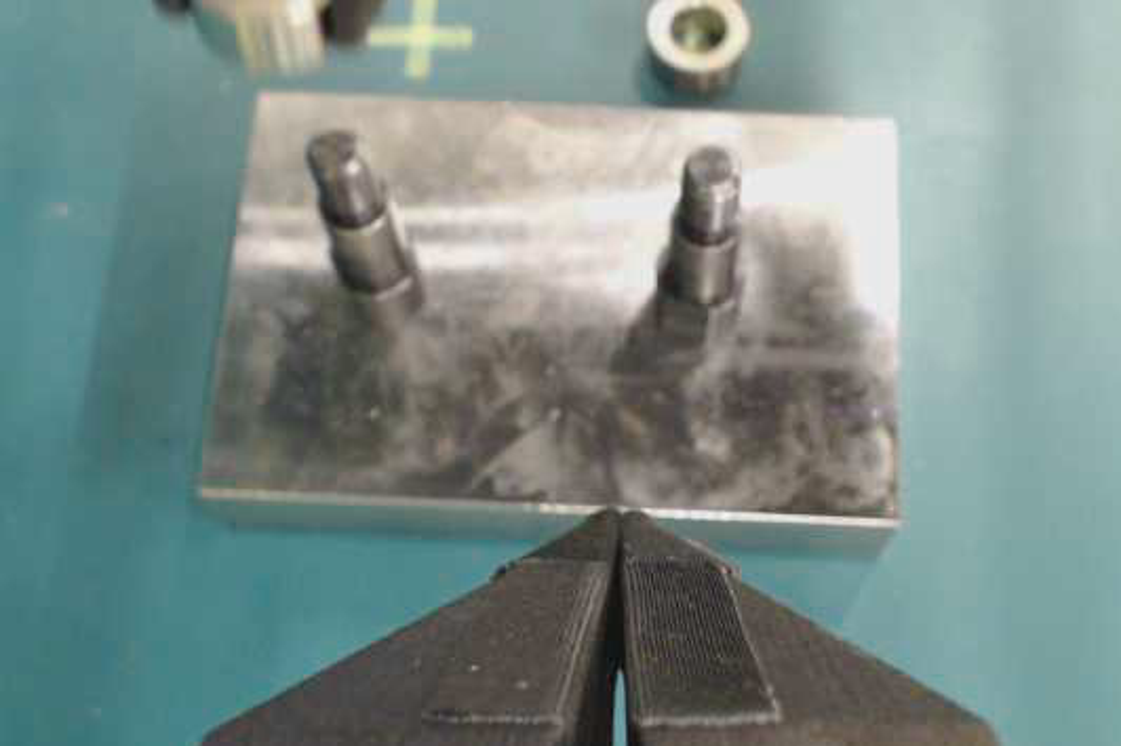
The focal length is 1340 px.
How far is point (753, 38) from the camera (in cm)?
34.3
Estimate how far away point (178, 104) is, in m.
0.336
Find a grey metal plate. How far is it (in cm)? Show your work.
Location: (498, 411)
Endpoints: (229, 305), (896, 334)
Span in pixels = sqrt((896 - 229)^2 + (334 - 305)^2) = 668 px
Physical span ≈ 14.7 cm
Distance from the camera = focal length * physical span / span in pixels = 1340 * 14.7 / 668 = 29.5 cm
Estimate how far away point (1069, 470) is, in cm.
30.7
